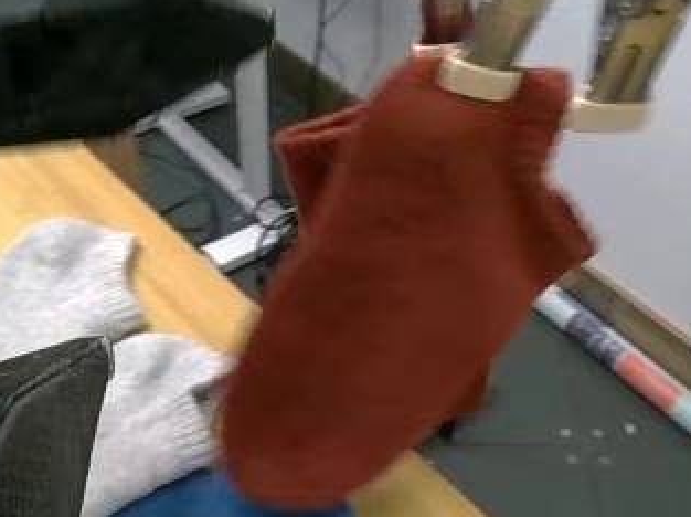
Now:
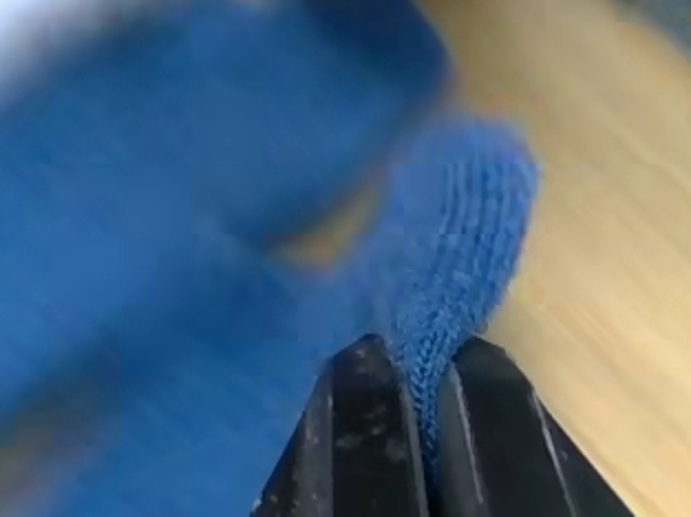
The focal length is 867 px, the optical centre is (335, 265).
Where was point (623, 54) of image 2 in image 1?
[451, 502]
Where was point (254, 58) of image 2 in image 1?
[238, 514]
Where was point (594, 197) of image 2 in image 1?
out of view
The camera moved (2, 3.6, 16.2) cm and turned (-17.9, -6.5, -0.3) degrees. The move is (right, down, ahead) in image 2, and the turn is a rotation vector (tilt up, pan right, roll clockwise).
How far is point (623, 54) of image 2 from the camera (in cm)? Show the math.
Match in image 1: (451, 502)
Lens distortion: small
Without the rotation = (451, 502) rotated by (17.9, 6.5, 0.3) degrees = (547, 228)
Shift in y = 228 - 54 = 174 px
Pixels from centre = 228 - 265 = -37 px
Depth = (focal length × move down - pixels from centre × move ahead) / shift = (867 × 3.6 - (-37) × 16.2) / 174 = (3121.2 - (-599.4)) / 174 = 3720.6 / 174 = 21.4 cm
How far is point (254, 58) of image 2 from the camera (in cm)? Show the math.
Match in image 1: (238, 514)
Lens distortion: small
Without the rotation = (238, 514) rotated by (17.9, 6.5, 0.3) degrees = (339, 235)
Shift in y = 235 - 58 = 177 px
Pixels from centre = 235 - 265 = -30 px
Depth = (focal length × move down - pixels from centre × move ahead) / shift = (867 × 3.6 - (-30) × 16.2) / 177 = (3121.2 - (-486)) / 177 = 3607.2 / 177 = 20.4 cm
